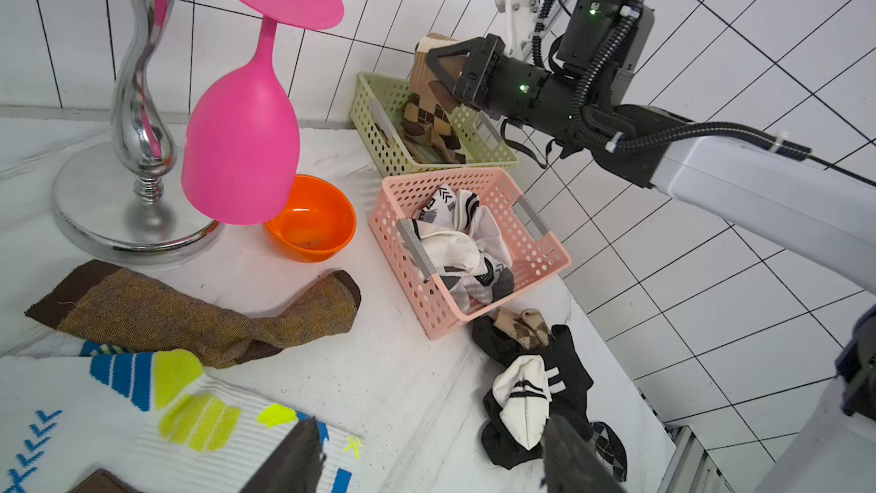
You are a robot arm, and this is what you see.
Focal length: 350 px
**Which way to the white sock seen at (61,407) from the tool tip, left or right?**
left

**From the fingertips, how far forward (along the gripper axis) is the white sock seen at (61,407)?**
4.3 inches

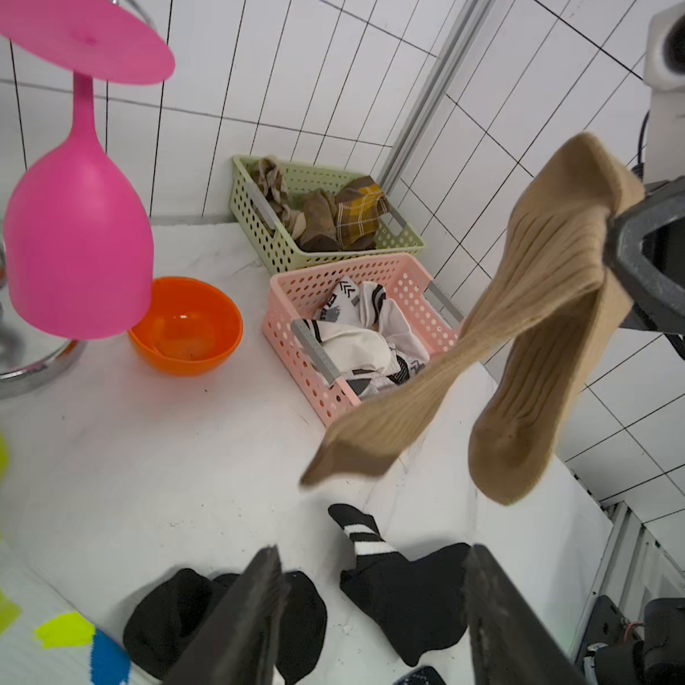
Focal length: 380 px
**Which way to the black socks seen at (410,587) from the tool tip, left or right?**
right

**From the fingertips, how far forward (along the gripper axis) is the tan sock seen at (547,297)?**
2.5 inches

